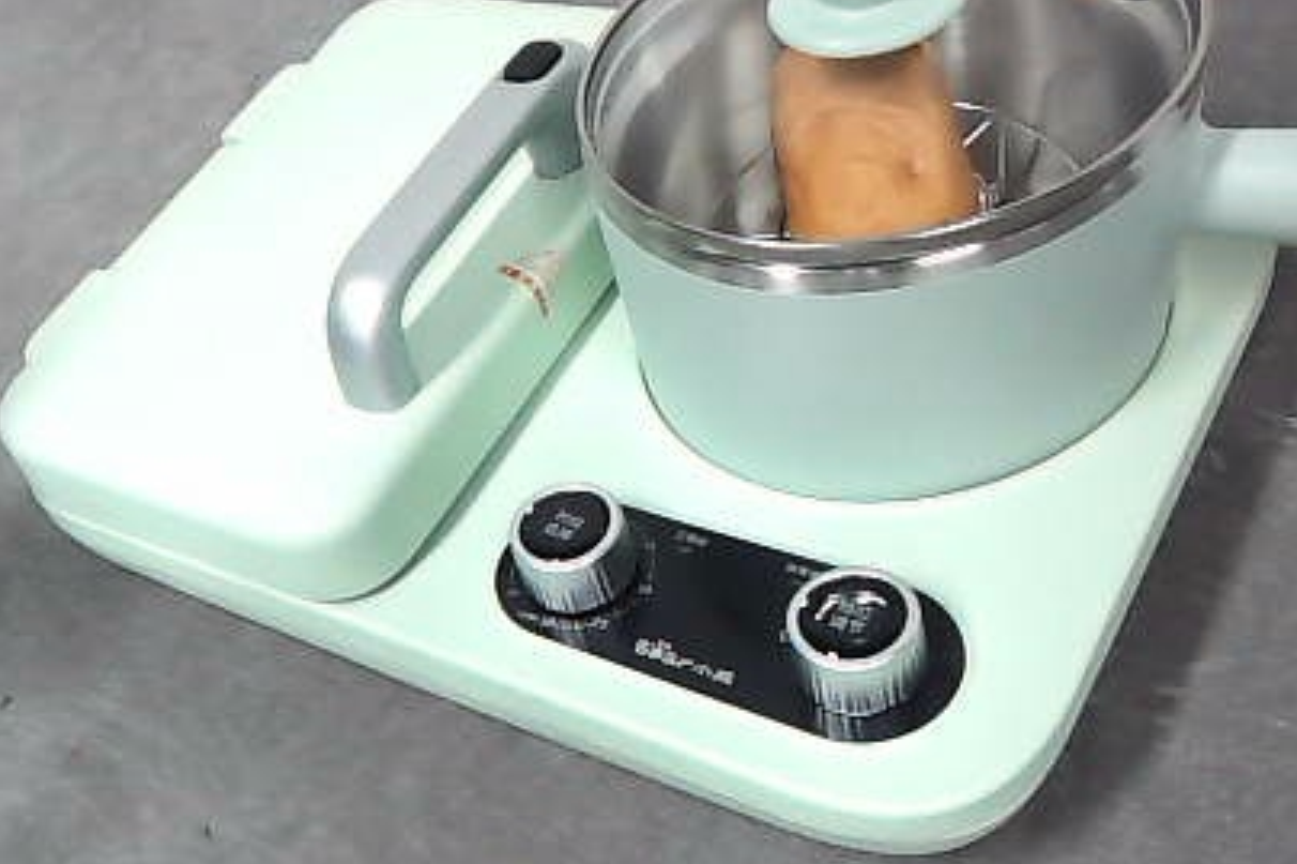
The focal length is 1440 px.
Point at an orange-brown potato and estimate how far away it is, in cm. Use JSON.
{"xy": [868, 152], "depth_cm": 37.6}
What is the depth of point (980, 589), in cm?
38.1
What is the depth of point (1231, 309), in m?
0.41
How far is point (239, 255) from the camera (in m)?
0.51
